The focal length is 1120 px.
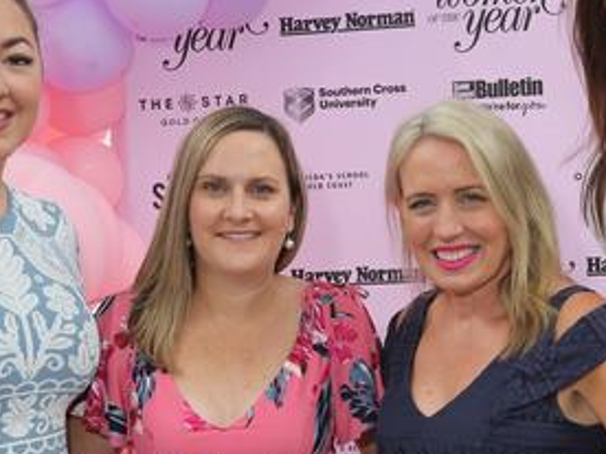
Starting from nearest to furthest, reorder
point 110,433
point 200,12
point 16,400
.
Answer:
point 16,400 → point 110,433 → point 200,12

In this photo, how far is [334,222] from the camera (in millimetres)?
3044

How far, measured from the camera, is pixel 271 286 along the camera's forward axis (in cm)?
189

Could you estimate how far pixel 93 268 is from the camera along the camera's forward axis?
2224mm

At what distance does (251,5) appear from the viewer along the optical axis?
281 centimetres

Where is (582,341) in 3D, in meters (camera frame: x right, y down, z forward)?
(0.38, 0.16, 1.51)

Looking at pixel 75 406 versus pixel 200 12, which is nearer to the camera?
pixel 75 406

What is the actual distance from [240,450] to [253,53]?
4.89 feet

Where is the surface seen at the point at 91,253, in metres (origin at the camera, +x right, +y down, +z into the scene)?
(-0.41, 0.05, 2.22)

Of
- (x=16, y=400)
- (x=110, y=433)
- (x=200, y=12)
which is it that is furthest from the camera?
(x=200, y=12)

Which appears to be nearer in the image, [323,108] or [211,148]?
[211,148]

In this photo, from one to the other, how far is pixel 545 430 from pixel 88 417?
2.44 ft

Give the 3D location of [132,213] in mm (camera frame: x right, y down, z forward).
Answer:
(-458, -35, 3068)

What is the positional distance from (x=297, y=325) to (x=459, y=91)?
51.6 inches

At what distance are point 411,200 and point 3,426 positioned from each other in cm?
67

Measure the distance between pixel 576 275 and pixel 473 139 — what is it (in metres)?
1.53

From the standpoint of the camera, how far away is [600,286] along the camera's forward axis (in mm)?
3032

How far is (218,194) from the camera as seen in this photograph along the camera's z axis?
1806 millimetres

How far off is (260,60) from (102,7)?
0.47m

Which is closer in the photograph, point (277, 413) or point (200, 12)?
point (277, 413)

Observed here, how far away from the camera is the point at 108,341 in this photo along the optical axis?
1.85m

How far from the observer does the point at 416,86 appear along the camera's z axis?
9.69 ft

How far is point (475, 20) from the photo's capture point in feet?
9.55
